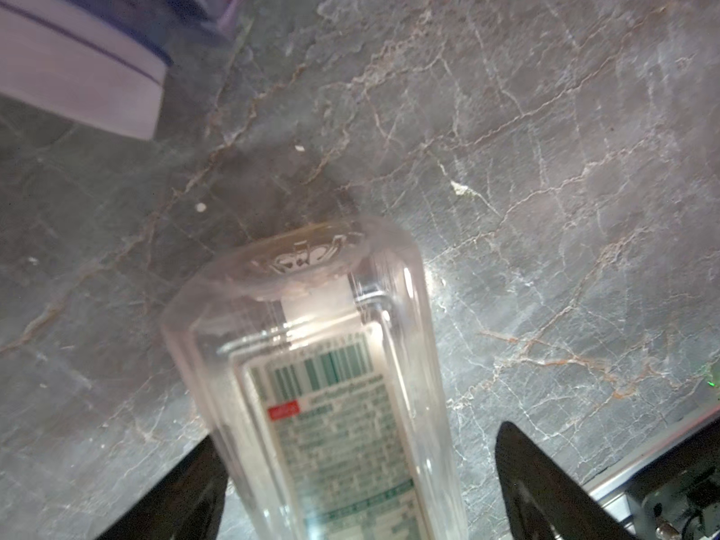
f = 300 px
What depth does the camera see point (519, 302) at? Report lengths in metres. 0.138 m
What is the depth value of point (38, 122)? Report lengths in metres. 0.090 m
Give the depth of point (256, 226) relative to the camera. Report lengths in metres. 0.109 m
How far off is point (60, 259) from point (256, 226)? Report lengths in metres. 0.062 m
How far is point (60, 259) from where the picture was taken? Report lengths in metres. 0.100 m
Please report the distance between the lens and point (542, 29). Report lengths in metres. 0.110 m
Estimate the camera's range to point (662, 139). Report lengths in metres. 0.131 m
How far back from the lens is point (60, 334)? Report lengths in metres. 0.105 m
